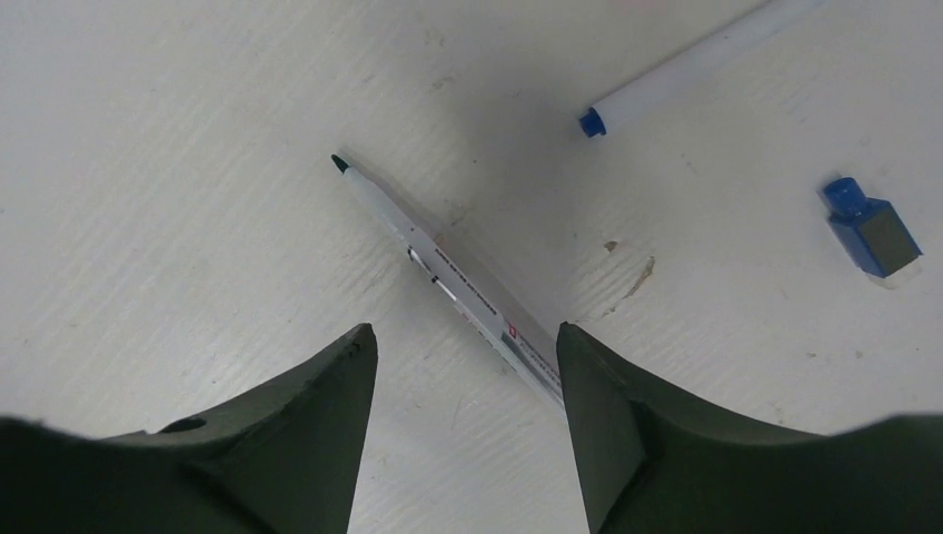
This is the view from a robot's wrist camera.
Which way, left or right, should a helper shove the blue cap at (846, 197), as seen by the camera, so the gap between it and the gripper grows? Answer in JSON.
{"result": "right"}
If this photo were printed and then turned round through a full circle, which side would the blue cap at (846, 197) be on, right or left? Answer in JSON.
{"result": "right"}
